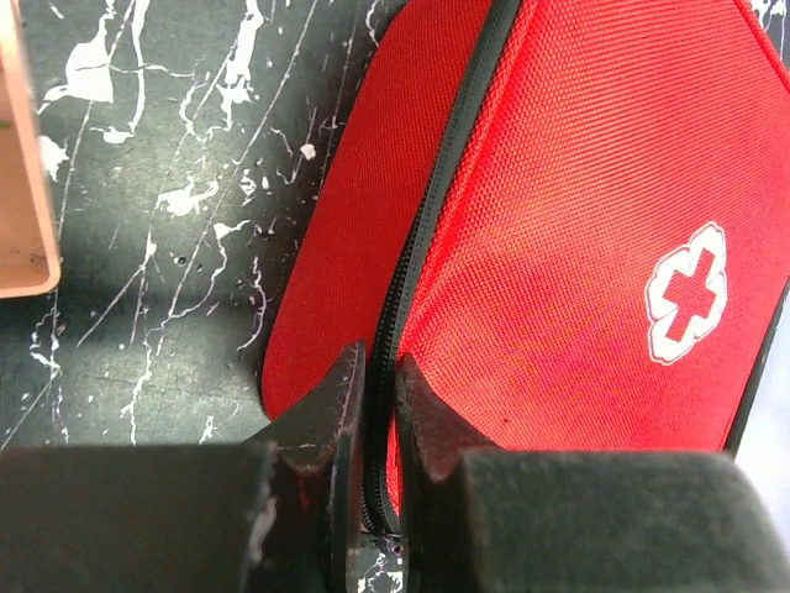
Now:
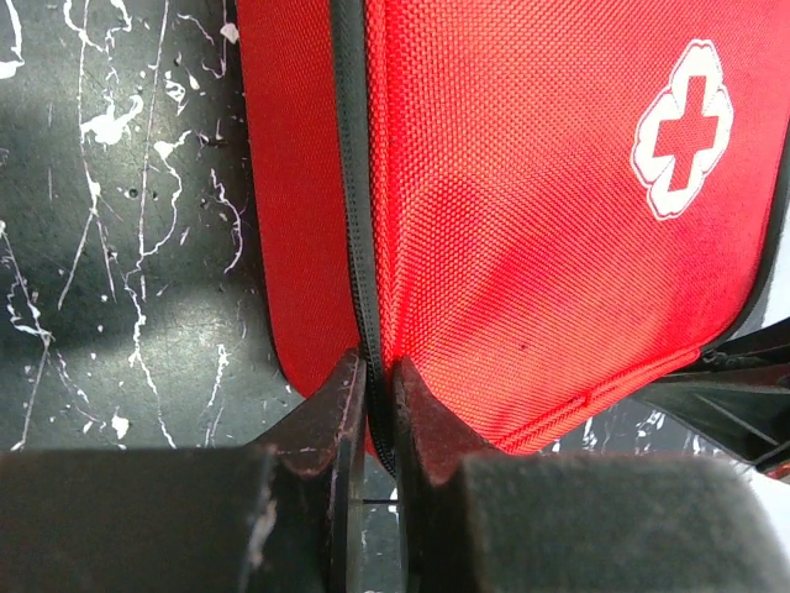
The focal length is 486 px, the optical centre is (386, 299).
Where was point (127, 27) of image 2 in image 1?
[227, 128]
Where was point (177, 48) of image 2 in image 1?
[260, 153]
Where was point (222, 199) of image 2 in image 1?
[256, 285]
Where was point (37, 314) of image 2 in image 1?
[56, 346]
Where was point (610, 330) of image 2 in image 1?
hidden
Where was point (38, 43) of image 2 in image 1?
[151, 124]
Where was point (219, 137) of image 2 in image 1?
[271, 232]
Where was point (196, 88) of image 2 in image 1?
[266, 187]
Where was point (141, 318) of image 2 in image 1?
[147, 373]
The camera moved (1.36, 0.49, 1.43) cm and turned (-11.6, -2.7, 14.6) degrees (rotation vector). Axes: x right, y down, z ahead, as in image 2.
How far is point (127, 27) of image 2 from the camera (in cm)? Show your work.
Same point in image 1: (227, 128)
Lens distortion: small
Corrected for the turn = (227, 128) rotated by (11.6, 2.7, -14.6) degrees = (186, 61)
Disparity in x = 186 − 127 = 59 px
Pixels from centre = 186 − 386 = -200 px
Depth = (focal length × move right − pixels from centre × move ahead) / disparity = (486 × 1.36 − (-200) × 1.43) / 59 = (660.96 − (-286)) / 59 = 946.96 / 59 = 16.1 cm
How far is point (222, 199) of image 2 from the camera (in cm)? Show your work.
Same point in image 1: (256, 285)
Lens distortion: small
Corrected for the turn = (256, 285) rotated by (11.6, 2.7, -14.6) degrees = (266, 217)
Disparity in x = 266 − 222 = 44 px
Pixels from centre = 266 − 386 = -120 px
Depth = (focal length × move right − pixels from centre × move ahead) / disparity = (486 × 1.36 − (-120) × 1.43) / 44 = (660.96 − (-171.6)) / 44 = 832.56 / 44 = 18.9 cm
